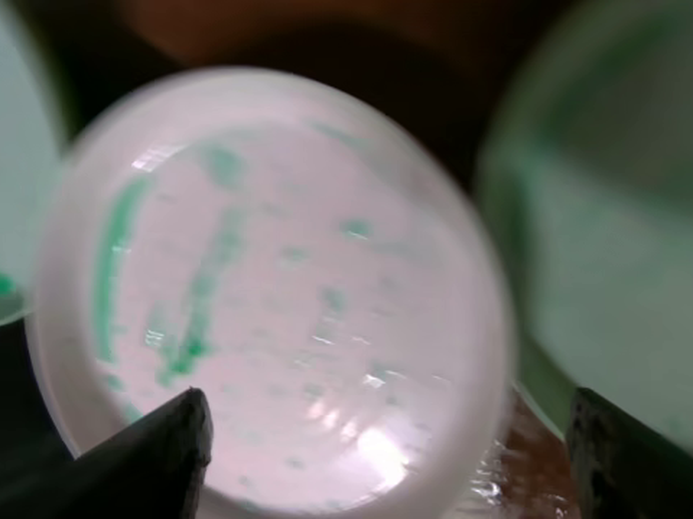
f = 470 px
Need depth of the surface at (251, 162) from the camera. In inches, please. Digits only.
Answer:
6.5
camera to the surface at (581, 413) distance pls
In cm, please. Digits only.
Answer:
8.7
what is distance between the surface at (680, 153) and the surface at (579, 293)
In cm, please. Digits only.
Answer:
5.6
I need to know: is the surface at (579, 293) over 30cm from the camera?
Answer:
no
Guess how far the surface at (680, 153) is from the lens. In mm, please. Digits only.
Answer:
144
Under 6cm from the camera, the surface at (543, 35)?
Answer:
no
